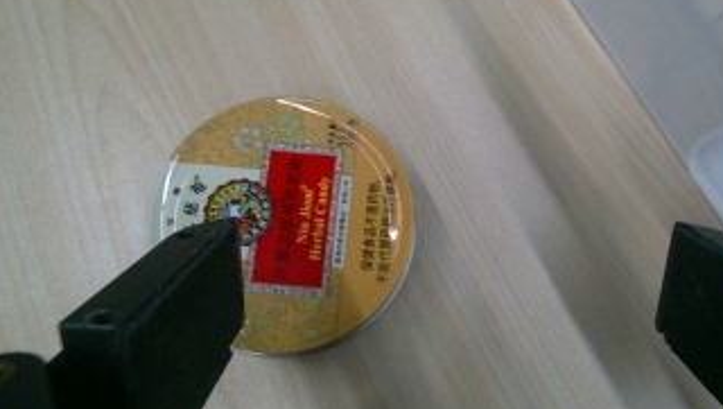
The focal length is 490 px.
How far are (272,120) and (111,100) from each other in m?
0.07

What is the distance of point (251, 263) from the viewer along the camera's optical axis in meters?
0.13

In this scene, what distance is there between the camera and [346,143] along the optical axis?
0.447 ft

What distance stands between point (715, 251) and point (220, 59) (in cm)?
15.4

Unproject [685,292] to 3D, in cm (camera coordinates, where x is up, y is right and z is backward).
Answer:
(-1.5, 5.7, -8.1)

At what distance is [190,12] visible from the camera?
0.18 m

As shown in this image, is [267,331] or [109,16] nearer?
[267,331]

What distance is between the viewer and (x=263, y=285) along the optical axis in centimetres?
12.6

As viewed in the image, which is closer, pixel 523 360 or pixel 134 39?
pixel 523 360

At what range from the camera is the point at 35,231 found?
6.16 inches

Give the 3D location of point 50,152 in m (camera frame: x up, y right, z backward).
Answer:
(0.017, -0.098, -0.163)

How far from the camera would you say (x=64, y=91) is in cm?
16.9

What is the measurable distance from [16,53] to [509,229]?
0.570ft

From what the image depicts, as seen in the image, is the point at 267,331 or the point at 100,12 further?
the point at 100,12

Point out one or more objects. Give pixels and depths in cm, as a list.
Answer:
- round gold candy tin (292, 224): 13.0 cm

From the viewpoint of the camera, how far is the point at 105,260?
0.503 ft

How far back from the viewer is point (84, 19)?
17.7 cm

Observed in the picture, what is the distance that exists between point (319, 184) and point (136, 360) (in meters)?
0.08
